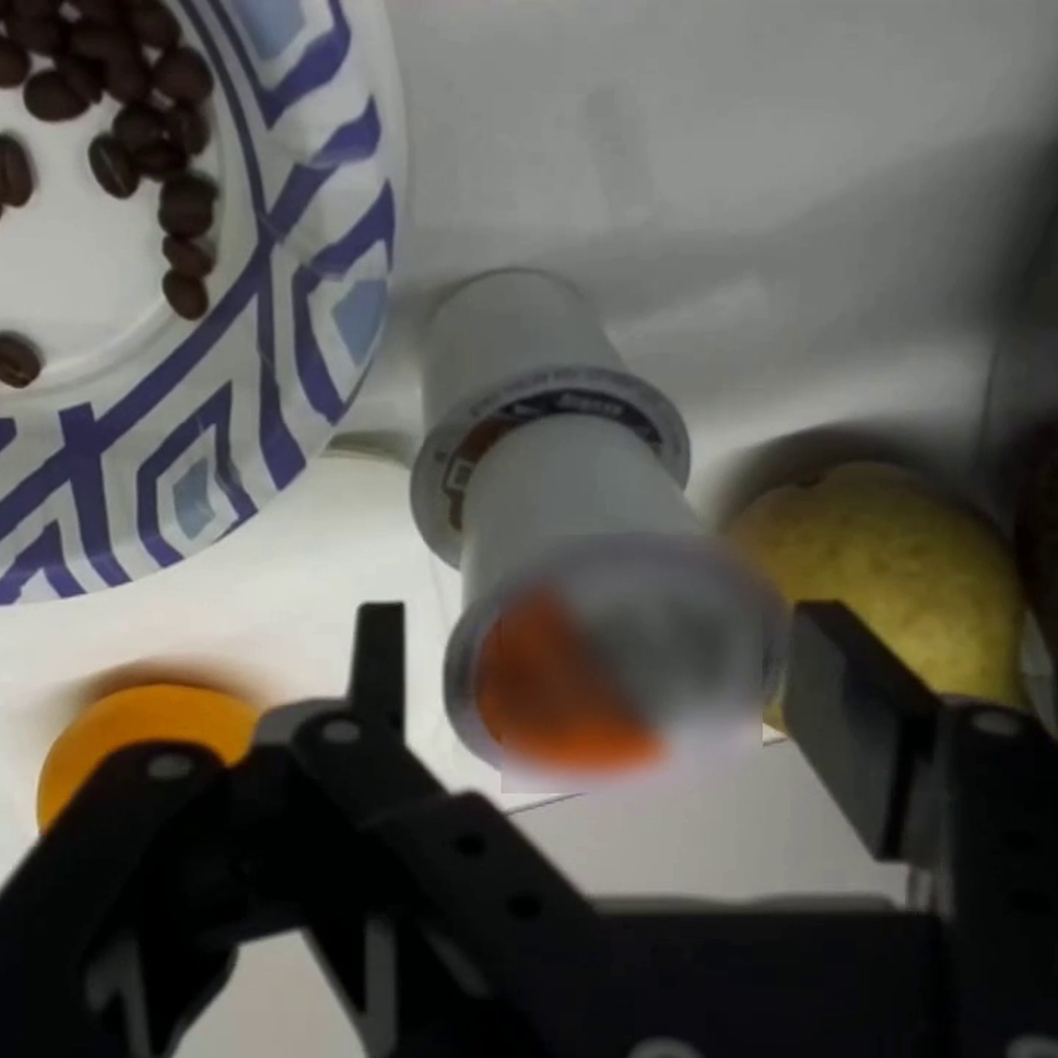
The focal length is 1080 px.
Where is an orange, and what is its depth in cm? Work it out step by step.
Position in the image: (147, 714)
Edges: (40, 776), (244, 703)
Size in pixels = √((244 − 40)² + (776 − 703)²) = 217 px
True size ≈ 5.1 cm
Depth = focal length × true size ÷ size in pixels = 1080 × 5.1 ÷ 217 = 25.4 cm
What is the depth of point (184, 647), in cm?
26.7
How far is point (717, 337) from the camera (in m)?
0.226
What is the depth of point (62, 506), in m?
0.208
